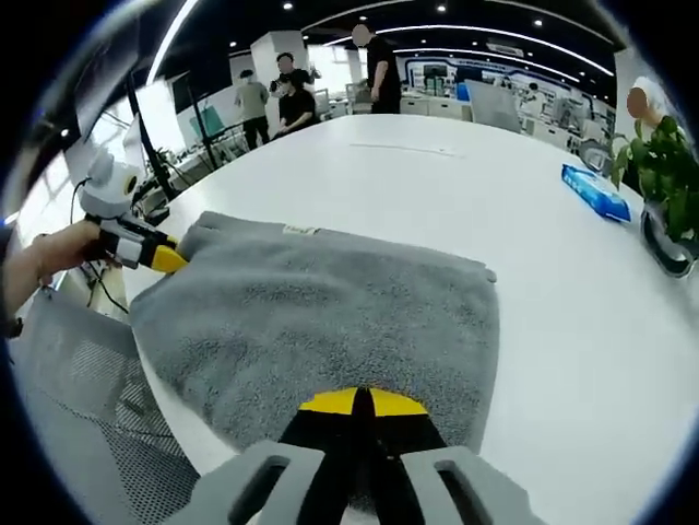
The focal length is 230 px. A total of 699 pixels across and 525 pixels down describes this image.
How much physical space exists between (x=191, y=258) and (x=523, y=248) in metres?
0.355

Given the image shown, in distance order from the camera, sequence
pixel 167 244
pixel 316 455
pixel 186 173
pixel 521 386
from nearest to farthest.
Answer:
pixel 316 455 → pixel 521 386 → pixel 167 244 → pixel 186 173

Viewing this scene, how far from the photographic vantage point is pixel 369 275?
6.53 inches

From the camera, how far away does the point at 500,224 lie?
0.702 ft

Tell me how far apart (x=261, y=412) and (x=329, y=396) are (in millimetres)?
49

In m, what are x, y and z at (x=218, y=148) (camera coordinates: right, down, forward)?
(-1.224, -1.150, 1.516)

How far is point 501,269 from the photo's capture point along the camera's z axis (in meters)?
0.170

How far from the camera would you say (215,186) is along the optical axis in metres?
0.462

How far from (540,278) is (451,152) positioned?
0.357m

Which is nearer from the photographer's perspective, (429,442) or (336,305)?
(429,442)

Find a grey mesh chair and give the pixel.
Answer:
(66,394)

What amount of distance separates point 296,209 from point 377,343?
0.218 m

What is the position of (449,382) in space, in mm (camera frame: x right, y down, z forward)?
(49, 55, 108)

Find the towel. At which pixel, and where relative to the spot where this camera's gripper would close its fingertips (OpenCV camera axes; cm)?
(317, 317), offset (-3.7, -3.1, 1.7)

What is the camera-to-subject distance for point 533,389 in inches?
3.94

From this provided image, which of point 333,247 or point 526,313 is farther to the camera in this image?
point 333,247

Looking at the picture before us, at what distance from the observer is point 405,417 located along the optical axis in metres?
0.075

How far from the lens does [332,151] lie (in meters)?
0.469

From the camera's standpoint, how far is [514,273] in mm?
166
